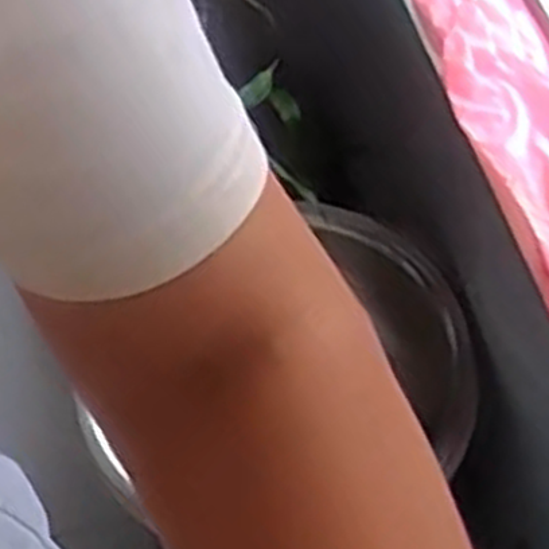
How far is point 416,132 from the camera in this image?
0.952 m

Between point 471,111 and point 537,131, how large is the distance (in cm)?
5.6

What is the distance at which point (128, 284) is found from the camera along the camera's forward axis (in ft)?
0.820

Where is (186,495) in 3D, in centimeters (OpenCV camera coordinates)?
(-2.4, 6.1, 28.0)

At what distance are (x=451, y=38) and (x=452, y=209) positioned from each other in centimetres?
14.7

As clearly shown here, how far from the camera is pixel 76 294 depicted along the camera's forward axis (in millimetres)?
256

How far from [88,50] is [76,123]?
16 mm

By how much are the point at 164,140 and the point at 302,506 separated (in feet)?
0.322

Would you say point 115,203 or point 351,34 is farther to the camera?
point 351,34

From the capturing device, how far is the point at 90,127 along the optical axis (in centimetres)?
23.6

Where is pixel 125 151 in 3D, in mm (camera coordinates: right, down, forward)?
(-34, -28, 242)

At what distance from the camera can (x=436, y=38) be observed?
0.892 metres

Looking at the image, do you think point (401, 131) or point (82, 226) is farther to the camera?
point (401, 131)

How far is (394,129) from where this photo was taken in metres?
0.988

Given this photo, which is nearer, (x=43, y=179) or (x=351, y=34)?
(x=43, y=179)

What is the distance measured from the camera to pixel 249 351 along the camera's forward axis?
26.7cm

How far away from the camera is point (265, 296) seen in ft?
0.885

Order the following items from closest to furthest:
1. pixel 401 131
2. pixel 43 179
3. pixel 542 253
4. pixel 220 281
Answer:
pixel 43 179 → pixel 220 281 → pixel 542 253 → pixel 401 131

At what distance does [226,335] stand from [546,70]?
26.40 inches

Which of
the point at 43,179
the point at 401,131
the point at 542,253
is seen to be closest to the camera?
the point at 43,179

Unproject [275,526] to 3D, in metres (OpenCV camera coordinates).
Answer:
(0.000, 0.066, 0.262)

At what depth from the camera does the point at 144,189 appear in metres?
0.245
